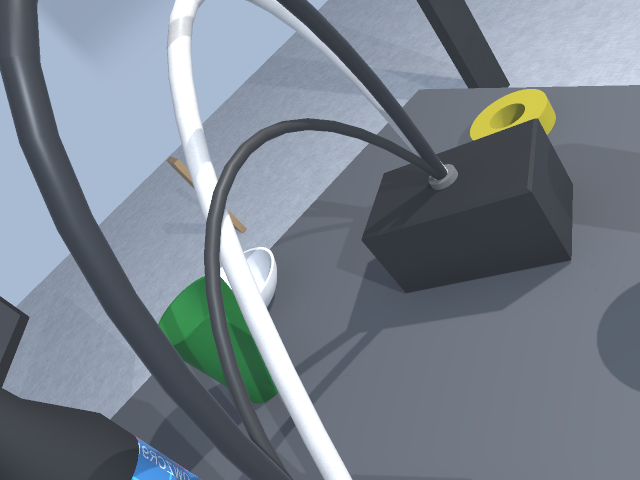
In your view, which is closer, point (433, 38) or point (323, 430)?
point (323, 430)

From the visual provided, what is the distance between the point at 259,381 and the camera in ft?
1.44

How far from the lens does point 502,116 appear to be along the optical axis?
1.654 ft

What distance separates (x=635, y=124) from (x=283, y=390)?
33.2 centimetres

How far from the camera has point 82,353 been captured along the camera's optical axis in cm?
295.7

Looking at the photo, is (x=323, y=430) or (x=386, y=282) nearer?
(x=323, y=430)

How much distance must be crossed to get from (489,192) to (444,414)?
13.8 centimetres

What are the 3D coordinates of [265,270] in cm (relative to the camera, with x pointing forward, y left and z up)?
(57.9, 5.6, -3.1)

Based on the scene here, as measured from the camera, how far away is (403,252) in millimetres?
403

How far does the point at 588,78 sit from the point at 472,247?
179.1 cm

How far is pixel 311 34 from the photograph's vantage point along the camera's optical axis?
31.5 cm

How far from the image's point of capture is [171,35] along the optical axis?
10.00 inches

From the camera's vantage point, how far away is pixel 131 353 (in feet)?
8.52

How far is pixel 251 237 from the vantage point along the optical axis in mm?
2658

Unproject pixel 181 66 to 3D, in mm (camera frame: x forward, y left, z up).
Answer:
(250, 61, 77)

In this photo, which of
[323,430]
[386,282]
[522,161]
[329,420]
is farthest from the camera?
[386,282]

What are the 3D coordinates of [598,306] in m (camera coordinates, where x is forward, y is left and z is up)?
(0.328, -0.161, -0.039)

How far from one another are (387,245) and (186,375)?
26.1 cm

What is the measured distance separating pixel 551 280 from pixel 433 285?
8.7 centimetres

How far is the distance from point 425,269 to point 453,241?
3.8 cm

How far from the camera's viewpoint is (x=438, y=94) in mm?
638

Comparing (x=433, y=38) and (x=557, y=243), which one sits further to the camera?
(x=433, y=38)

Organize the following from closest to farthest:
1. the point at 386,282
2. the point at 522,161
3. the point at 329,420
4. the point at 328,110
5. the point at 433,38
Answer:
the point at 522,161 < the point at 329,420 < the point at 386,282 < the point at 433,38 < the point at 328,110
